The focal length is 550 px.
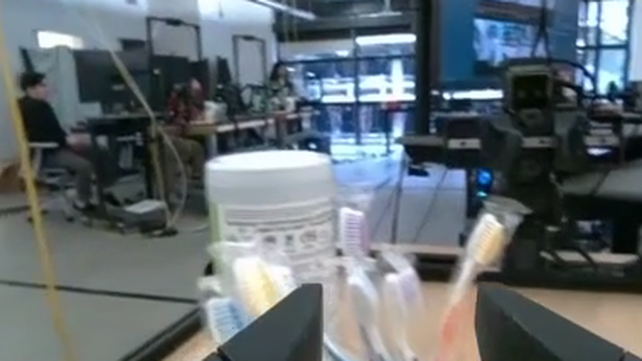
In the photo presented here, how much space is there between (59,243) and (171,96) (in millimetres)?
1518

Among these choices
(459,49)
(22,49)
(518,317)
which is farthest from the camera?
(22,49)

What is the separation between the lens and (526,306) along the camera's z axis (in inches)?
3.53

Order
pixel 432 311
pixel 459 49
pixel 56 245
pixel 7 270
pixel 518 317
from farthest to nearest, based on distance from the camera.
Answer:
pixel 56 245 → pixel 7 270 → pixel 459 49 → pixel 432 311 → pixel 518 317

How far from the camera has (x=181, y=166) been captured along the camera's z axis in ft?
15.35

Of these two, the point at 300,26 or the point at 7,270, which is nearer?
the point at 7,270

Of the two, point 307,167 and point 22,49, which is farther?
point 22,49

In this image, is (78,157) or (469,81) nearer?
(469,81)

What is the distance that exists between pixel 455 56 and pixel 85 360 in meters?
2.01

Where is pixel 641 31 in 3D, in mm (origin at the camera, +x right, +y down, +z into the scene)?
(2817, -1311, 4699)

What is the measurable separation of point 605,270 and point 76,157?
4.50 meters

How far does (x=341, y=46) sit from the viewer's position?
17.969 feet

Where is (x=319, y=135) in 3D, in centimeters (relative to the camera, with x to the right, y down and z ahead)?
(-0.8, -42.3, 527.4)

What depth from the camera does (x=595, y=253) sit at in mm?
775

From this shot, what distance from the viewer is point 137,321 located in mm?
2729

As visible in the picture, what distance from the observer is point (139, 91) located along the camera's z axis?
15.133 ft

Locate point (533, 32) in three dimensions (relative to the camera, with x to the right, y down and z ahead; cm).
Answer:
(56.8, -39.3, 144.6)

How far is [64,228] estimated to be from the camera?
15.350ft

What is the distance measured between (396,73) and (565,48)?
3.75 m

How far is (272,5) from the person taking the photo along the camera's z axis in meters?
5.61

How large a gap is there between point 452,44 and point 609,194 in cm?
48.5

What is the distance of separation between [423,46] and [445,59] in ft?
0.25

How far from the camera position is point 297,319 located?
0.286ft
